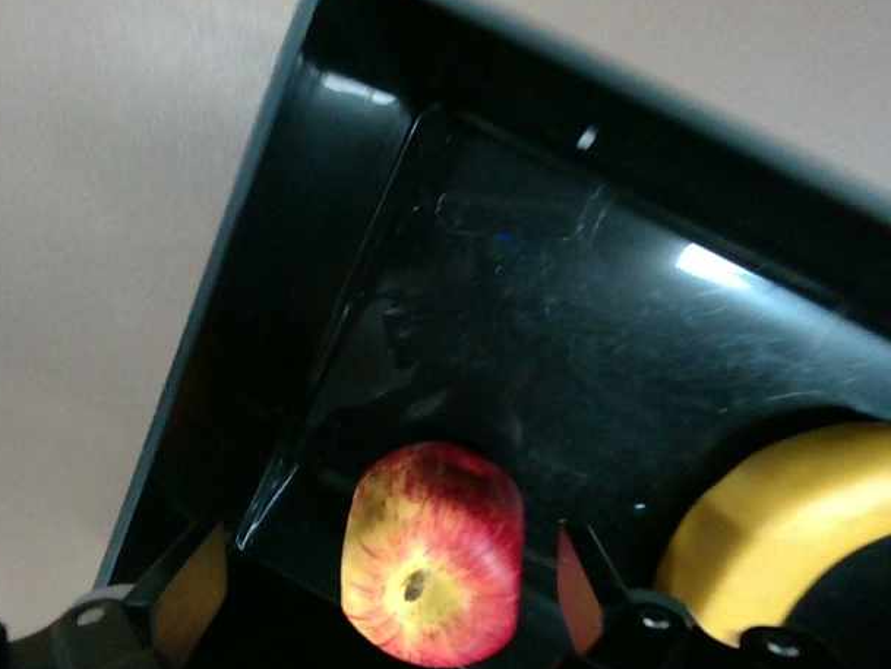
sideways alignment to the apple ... Right: 1.2 centimeters
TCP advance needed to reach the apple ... 1.8 centimeters
